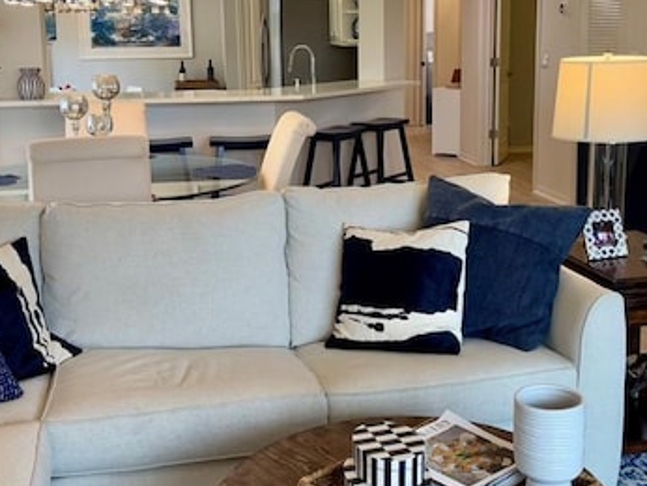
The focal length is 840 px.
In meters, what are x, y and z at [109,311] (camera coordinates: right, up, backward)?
(-0.66, -0.21, -2.61)

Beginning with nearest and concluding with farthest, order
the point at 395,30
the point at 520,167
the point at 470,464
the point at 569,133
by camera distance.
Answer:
the point at 470,464
the point at 569,133
the point at 395,30
the point at 520,167

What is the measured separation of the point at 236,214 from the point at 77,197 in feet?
3.70

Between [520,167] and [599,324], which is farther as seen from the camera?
[520,167]

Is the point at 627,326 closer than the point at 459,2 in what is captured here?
Yes

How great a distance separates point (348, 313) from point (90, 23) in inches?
306

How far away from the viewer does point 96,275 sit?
2.61 metres

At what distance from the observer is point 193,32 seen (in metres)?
9.51

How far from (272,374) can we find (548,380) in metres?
0.78

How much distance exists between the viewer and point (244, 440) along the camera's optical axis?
7.27ft

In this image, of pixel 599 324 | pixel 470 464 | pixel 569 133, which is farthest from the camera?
pixel 569 133

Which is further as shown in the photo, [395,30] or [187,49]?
[187,49]

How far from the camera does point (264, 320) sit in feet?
8.76

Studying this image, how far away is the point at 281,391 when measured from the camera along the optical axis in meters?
2.25

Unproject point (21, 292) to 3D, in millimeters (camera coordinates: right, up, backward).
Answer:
(-870, -140, -2457)

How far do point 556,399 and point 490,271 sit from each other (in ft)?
3.09

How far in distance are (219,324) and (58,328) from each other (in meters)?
0.49

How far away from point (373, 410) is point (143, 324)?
0.80 meters

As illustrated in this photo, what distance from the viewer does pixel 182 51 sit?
954 centimetres

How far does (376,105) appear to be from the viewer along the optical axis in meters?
6.75

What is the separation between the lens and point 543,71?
276 inches

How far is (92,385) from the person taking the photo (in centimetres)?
228

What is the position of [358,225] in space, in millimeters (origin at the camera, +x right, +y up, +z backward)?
(114, 60, -2736)
